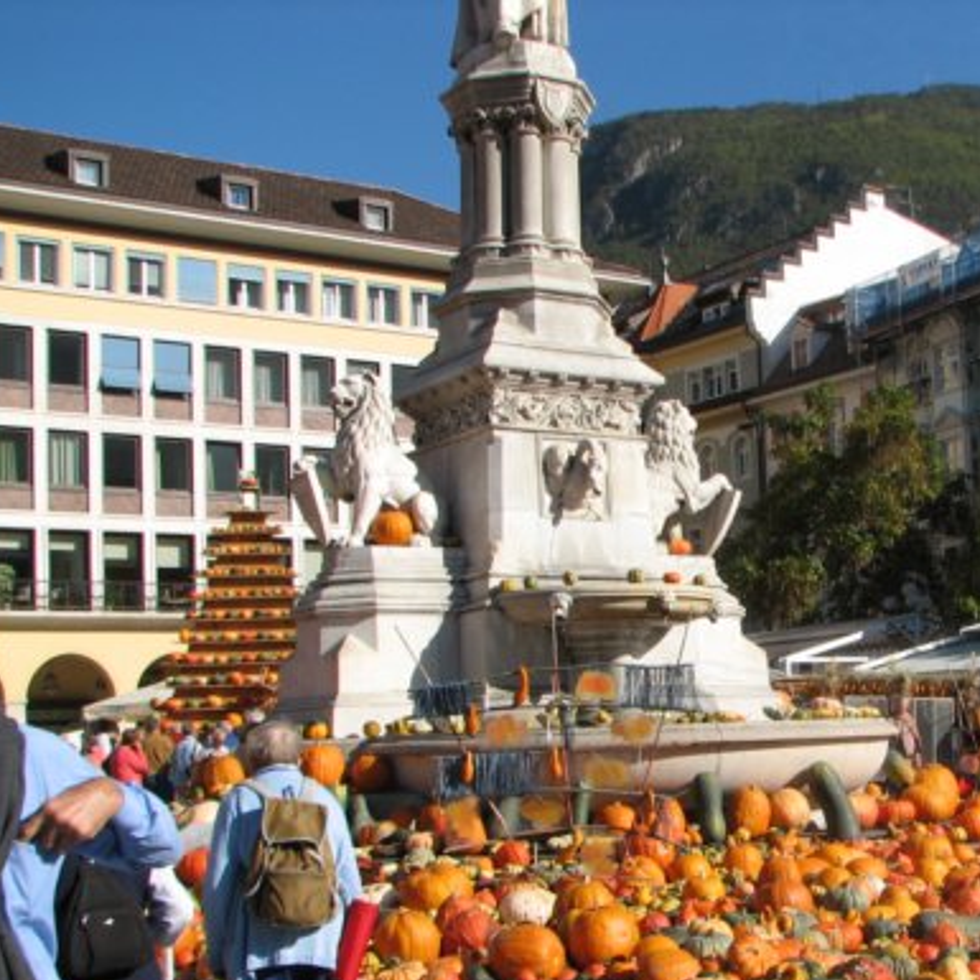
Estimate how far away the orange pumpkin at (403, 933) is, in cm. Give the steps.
Opposite edges: (374, 938), (441, 937)
Physical size ~ 35.9 cm
Apparent size = sqrt((441 - 374)**2 + (938 - 937)**2) = 67 px
Focal length ~ 1760 px
Distance = focal length * physical size / apparent size = 1760 * 35.9 / 67 = 943.0 cm
